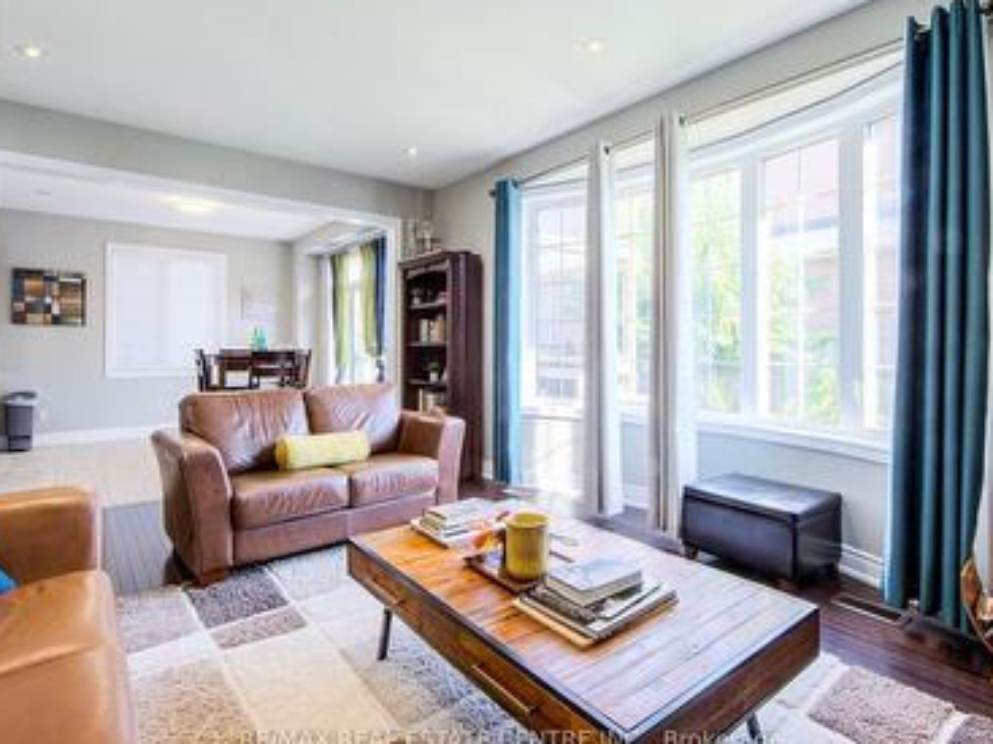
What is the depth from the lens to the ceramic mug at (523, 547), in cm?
161.1
